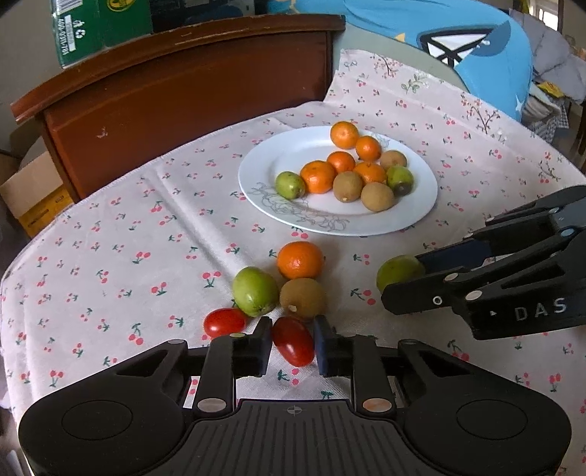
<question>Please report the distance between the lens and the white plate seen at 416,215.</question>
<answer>230 millimeters</answer>
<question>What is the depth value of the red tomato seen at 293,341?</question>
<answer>141 millimeters</answer>
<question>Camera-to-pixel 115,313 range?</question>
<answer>184 millimeters</answer>
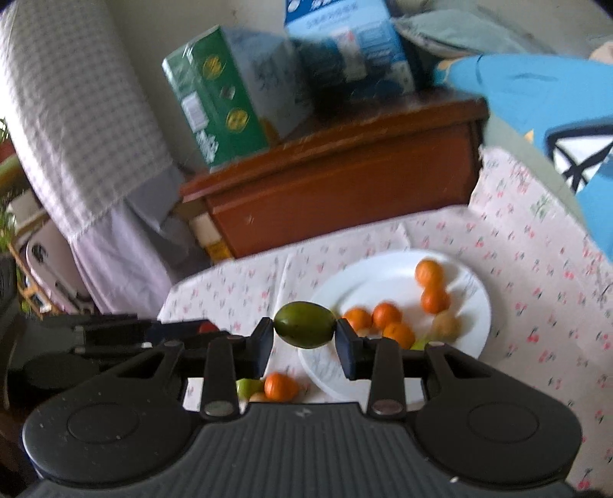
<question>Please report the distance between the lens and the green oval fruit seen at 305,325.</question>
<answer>139 millimeters</answer>
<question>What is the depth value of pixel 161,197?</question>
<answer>636 millimeters</answer>
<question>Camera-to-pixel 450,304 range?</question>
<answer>259 millimeters</answer>
